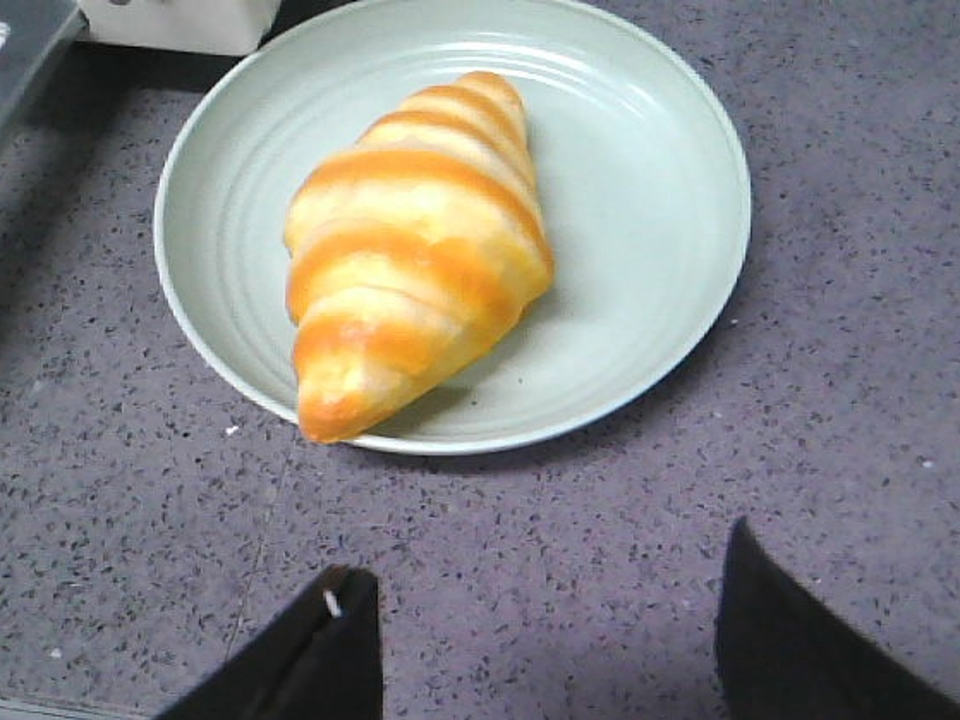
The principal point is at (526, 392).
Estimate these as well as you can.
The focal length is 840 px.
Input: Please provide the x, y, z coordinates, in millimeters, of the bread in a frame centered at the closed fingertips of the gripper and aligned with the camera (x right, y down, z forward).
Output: [-34, -75, 120]
